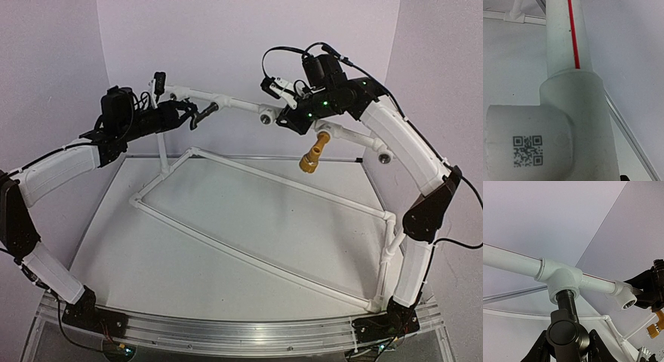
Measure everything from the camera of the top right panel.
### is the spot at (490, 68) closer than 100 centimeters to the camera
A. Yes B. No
A.

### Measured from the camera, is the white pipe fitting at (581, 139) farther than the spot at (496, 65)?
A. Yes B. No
B.

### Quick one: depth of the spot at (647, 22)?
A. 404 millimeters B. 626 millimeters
A.

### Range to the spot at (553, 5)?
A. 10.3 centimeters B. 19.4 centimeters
A.

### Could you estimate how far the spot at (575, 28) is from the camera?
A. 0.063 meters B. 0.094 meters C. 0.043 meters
B.

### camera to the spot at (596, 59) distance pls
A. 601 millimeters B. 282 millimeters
A.

